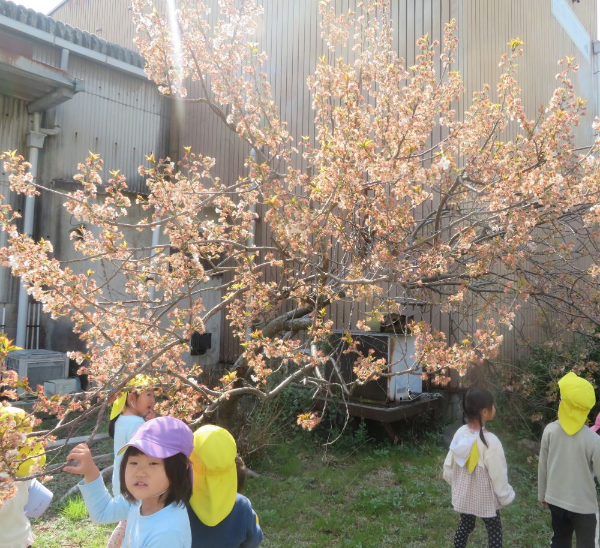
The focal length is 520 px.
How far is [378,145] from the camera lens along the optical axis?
4.04 m

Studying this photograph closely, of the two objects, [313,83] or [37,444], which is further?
[313,83]

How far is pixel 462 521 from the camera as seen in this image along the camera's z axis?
3504mm

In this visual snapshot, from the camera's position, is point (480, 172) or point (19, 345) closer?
point (480, 172)

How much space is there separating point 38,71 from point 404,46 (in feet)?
17.1

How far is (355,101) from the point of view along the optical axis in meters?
4.34

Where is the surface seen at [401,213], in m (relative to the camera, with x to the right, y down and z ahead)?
(0.78, -0.46, 3.97)

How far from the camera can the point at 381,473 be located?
5.39 m

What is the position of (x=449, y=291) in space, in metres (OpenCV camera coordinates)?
(1.68, 0.20, 5.80)

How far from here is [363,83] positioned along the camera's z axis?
4.74 meters

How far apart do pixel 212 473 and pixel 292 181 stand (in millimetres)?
2830

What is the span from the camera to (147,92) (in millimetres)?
10039

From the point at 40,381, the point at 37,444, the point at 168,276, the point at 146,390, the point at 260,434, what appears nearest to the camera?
the point at 37,444

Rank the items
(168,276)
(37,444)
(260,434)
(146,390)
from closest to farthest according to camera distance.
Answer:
(37,444) → (146,390) → (168,276) → (260,434)

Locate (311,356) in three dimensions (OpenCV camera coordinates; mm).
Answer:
(85, 597, 3744)

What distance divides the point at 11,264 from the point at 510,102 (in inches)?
156

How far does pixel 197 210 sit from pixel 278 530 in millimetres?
2658

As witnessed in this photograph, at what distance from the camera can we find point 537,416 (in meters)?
5.32

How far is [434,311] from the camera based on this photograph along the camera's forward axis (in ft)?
21.4

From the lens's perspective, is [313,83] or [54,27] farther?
[54,27]

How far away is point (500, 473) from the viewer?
3.34 m

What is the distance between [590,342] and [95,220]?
549cm

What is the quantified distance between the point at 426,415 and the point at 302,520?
2.67 metres
